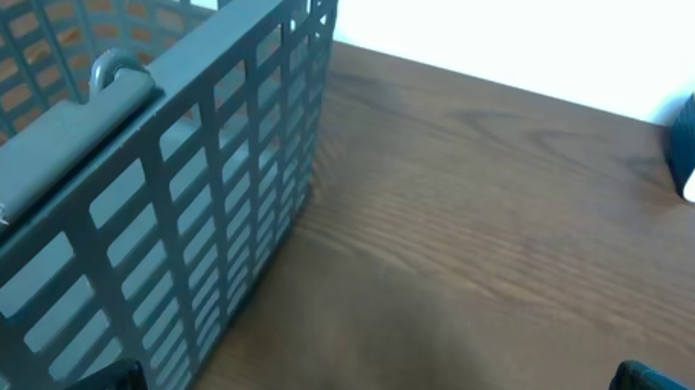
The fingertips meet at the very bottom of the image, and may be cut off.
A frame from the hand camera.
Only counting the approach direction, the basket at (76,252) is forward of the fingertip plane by 59 mm.
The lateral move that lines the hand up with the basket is 90 mm left.
